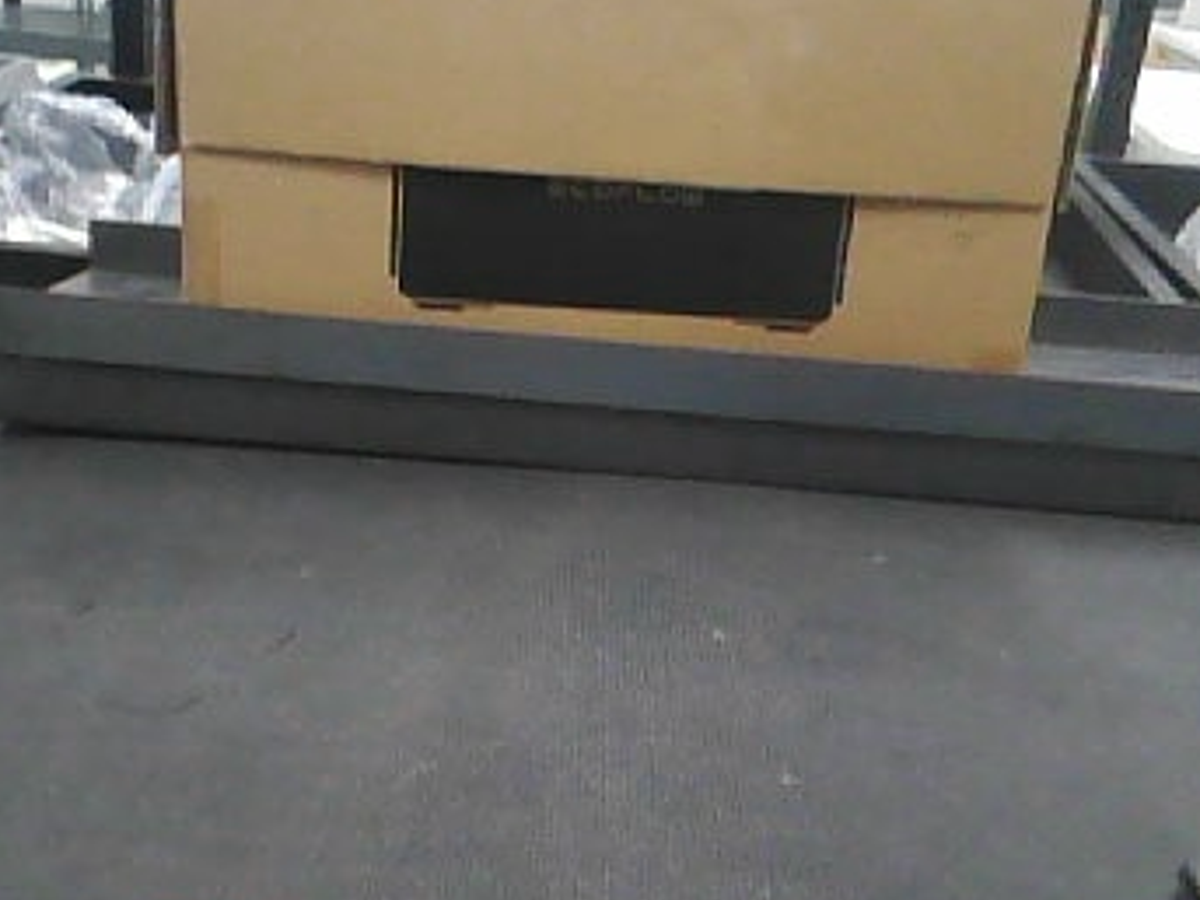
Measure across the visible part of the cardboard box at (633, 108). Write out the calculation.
Real span: about 45.6 cm
Edge pixels: (177, 75), (1070, 141)
Span in the image = sqrt((1070 - 177)^2 + (141 - 75)^2) = 895 px
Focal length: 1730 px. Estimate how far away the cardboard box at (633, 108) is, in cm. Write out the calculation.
Depth = focal length * real span / span in the image = 1730 * 45.6 / 895 = 88.1 cm
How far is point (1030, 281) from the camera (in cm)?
93.6
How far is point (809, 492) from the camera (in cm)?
94.3
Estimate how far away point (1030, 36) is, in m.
0.87
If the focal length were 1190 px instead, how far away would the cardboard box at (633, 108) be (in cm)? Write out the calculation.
Depth = focal length * real span / span in the image = 1190 * 45.6 / 895 = 60.6 cm
